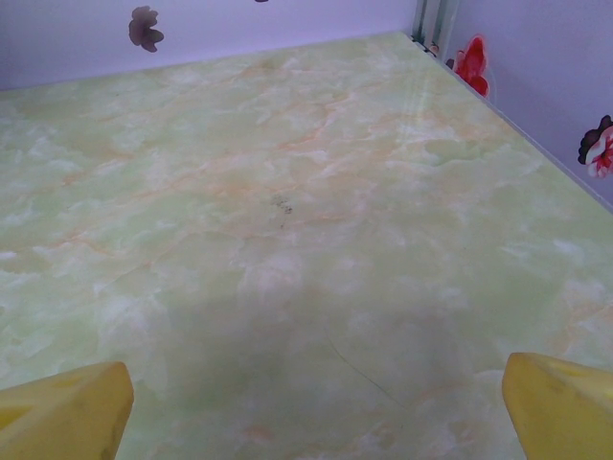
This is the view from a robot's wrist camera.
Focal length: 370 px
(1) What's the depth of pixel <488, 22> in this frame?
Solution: about 37.3 centimetres
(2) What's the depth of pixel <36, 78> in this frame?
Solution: about 36.8 centimetres
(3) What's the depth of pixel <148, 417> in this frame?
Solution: about 15.1 centimetres
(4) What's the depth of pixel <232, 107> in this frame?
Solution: about 30.9 centimetres
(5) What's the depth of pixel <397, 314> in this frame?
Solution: about 17.9 centimetres
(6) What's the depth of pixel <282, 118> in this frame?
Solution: about 29.6 centimetres
